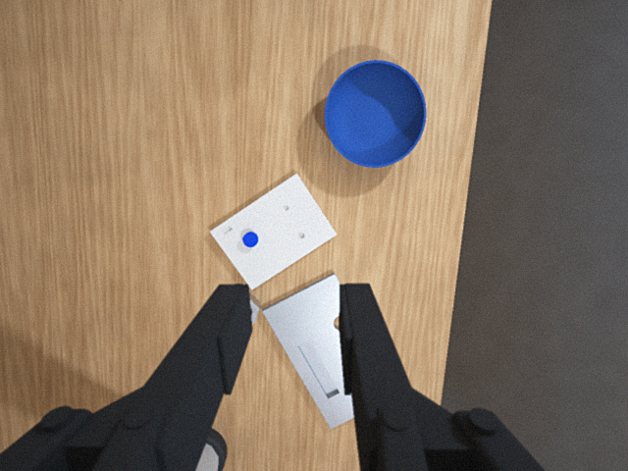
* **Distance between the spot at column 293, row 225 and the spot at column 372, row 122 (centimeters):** 17.0
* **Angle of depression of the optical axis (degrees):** 81
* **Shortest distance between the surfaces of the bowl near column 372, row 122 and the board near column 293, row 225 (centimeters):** 6.0
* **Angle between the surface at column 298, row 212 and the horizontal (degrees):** 0
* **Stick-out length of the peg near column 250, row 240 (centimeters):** 0.8
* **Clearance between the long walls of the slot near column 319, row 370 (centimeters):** 2.0
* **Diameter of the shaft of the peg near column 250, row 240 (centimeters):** 2.0
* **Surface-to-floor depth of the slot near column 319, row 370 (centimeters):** 0.7
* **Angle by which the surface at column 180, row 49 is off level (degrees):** 0
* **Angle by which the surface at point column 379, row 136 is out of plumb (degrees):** 90
